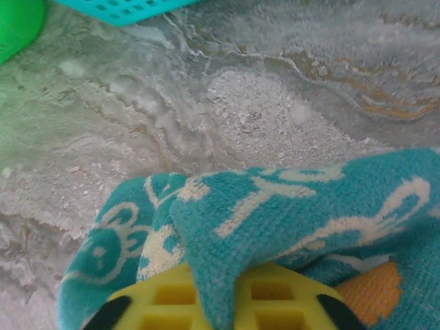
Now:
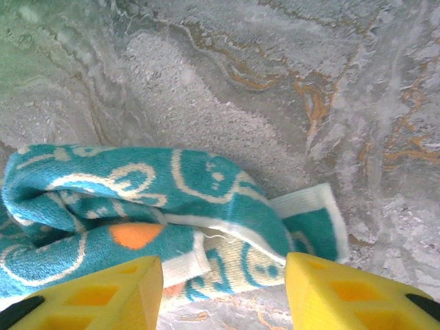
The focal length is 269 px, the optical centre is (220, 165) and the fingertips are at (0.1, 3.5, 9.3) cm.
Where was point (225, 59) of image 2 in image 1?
[350, 88]
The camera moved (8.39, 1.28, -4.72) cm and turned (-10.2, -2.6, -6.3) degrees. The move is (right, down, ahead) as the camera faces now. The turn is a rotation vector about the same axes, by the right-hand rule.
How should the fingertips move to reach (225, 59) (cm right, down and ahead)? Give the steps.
Same point in image 1: (350, 88)
Lens distortion: small
Without the rotation = (350, 88) rotated by (10.2, 2.6, 6.3) degrees = (386, 48)
Shift in x = 386 - 225 = 161 px
Pixels from centre = 386 - 220 = 166 px
Depth = (focal length * move right - pixels from centre * move ahead) / shift = (269 * 8.39 - 166 * (-4.72)) / 161 = (2256.91 - (-783.52)) / 161 = 3040.43 / 161 = 18.9 cm
Right of the camera = (x - centre x) * depth / focal length = (225 - 220) * 18.9 / 269 = 0.4 cm
Down from the camera = (y - centre y) * depth / focal length = (59 - 165) * 18.9 / 269 = -7.4 cm
Offset = (right, down, depth) - fingertips = (0.4, -7.4, 18.9) - (0.1, 3.5, 9.3) = (0.3, -10.9, 9.6) cm
Would the fingertips close on that exact spot? no
